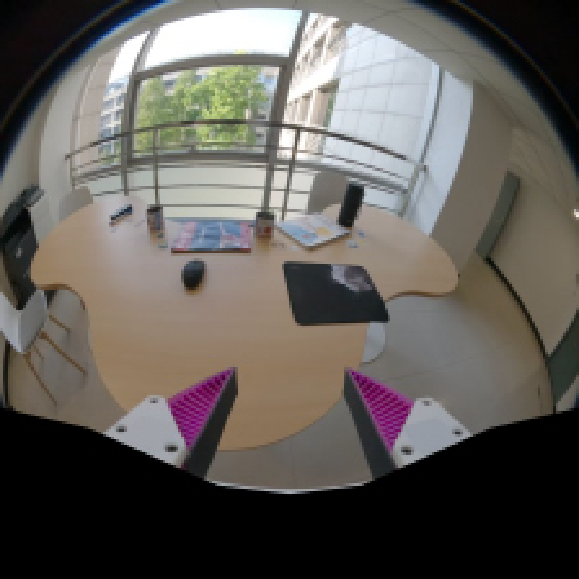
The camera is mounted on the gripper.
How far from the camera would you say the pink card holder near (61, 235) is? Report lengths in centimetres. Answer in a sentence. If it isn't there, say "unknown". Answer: unknown
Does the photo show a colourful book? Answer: yep
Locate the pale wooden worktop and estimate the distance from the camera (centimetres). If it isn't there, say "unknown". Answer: (182, 324), 48.9 centimetres
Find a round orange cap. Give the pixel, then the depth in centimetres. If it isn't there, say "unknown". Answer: unknown
